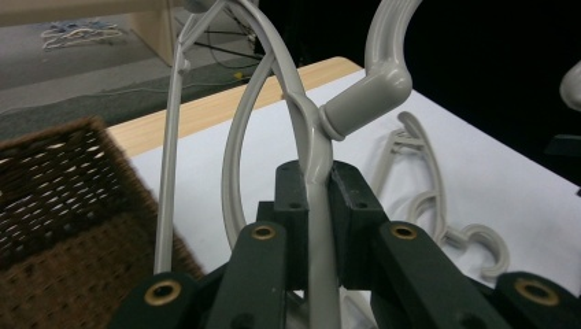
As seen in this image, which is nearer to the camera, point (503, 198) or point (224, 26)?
point (503, 198)

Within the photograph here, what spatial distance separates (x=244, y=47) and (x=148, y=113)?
87.8cm

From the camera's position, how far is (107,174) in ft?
1.024

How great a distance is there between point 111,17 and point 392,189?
7.625ft

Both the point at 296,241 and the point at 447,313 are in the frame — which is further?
the point at 296,241

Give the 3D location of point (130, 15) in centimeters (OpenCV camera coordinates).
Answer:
(-99.9, -93.2, 184.5)

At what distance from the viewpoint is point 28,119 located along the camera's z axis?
1.287 meters

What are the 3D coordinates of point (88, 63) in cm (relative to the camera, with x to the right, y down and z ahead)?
(-112.0, -56.0, 163.4)

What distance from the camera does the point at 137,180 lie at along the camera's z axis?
232mm

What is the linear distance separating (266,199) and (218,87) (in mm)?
1403

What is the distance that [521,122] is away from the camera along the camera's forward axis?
888 mm

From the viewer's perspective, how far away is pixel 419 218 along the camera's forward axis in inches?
16.50

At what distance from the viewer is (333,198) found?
94 millimetres

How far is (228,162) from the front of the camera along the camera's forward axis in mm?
172

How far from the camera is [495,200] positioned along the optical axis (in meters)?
0.468

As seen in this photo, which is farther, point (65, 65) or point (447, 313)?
point (65, 65)

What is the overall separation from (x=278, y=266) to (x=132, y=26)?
7.561 feet
